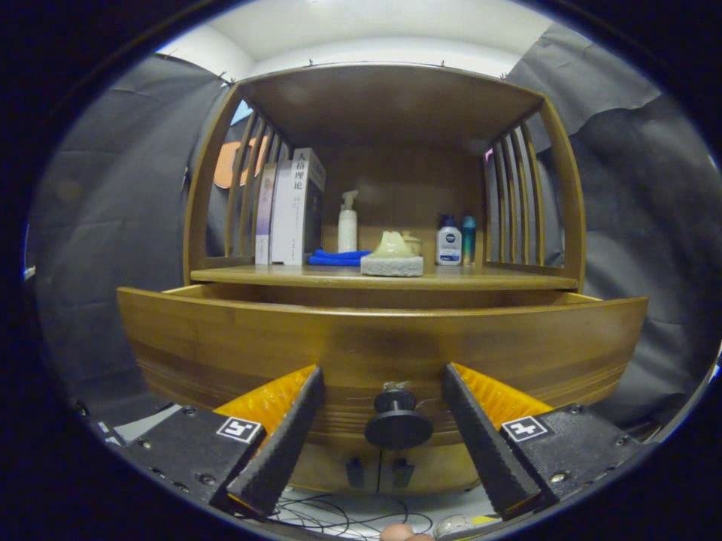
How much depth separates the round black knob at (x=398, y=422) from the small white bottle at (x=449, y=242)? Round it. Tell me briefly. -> 44 centimetres, approximately.
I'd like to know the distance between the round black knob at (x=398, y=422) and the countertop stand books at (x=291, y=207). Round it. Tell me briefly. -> Around 43 centimetres.
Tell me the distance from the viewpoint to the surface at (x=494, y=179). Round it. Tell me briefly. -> I'd say 49 centimetres.
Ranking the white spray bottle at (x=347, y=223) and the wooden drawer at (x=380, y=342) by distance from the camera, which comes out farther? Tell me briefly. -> That's the white spray bottle.
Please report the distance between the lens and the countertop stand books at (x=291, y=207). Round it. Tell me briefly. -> Estimated at 43 centimetres.
